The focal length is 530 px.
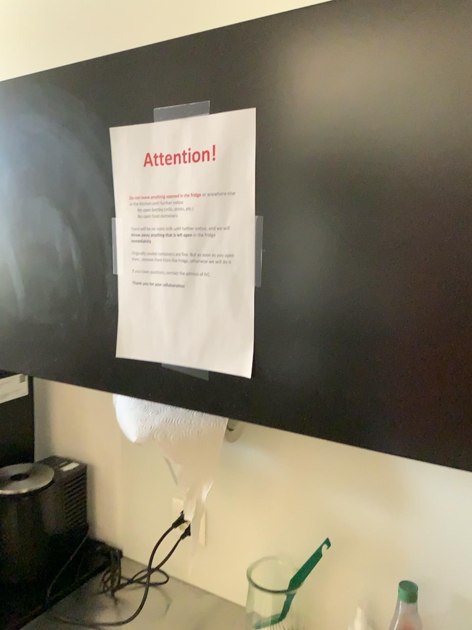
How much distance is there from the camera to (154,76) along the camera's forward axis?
629 mm

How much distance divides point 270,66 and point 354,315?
271 millimetres

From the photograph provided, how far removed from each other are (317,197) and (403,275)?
117 millimetres

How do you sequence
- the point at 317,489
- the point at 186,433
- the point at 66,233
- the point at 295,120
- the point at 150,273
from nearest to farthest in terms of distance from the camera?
the point at 295,120, the point at 150,273, the point at 66,233, the point at 186,433, the point at 317,489

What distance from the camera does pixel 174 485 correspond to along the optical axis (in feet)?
3.03

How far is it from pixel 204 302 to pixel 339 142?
235 mm

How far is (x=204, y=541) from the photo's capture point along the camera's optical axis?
111cm

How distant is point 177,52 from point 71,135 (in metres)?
0.20

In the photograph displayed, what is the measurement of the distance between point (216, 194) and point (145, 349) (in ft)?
0.74

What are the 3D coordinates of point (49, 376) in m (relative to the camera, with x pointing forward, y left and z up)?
(0.81, 0.28, -0.10)

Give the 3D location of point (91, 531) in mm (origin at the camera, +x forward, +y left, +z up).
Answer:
(1294, 354, -549)

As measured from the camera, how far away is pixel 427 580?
88cm

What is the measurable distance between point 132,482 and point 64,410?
26 centimetres

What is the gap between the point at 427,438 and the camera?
50cm

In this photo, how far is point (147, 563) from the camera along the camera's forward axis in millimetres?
1178

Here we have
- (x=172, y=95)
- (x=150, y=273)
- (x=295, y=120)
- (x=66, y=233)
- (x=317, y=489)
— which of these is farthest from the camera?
(x=317, y=489)

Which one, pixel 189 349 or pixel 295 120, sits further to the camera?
pixel 189 349

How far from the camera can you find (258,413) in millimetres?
606

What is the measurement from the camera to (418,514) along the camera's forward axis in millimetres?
877

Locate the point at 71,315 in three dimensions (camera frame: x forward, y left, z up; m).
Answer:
(0.75, 0.24, -0.01)

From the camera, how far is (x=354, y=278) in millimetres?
521

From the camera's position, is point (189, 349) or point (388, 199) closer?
point (388, 199)

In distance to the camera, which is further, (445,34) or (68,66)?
(68,66)
